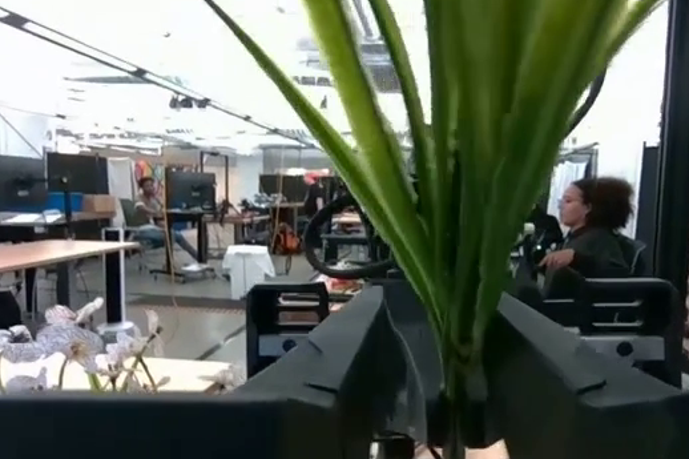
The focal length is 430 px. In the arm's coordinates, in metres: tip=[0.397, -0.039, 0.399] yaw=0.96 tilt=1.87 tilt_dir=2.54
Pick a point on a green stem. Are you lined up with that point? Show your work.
Green stem: at (460, 190)
Spot straight below the gripper: (433, 399)
Offset right in the image ≈ 0.002 m
Offset up in the image ≈ -0.023 m (measured in the arm's xy plane; from this camera angle, the point appears above the landing spot)
Image right, in the arm's axes = (cos(yaw), sin(yaw)) = (cos(0.96), sin(0.96)) = (0.574, 0.819)
Image up, in the arm's axes = (-sin(yaw), cos(yaw)) = (-0.819, 0.574)
Move = offset right · image right + offset up · image up = 0.002 · (0.574, 0.819) + (-0.023) · (-0.819, 0.574) = (0.020, -0.012) m
Target = tip + move = (0.397, -0.039) + (0.020, -0.012) = (0.417, -0.051) m
Length of the move = √(0.020² + (-0.012)²) = 0.023 m
Lined up (within 0.02 m)? 0.023 ≥ 0.02, so no
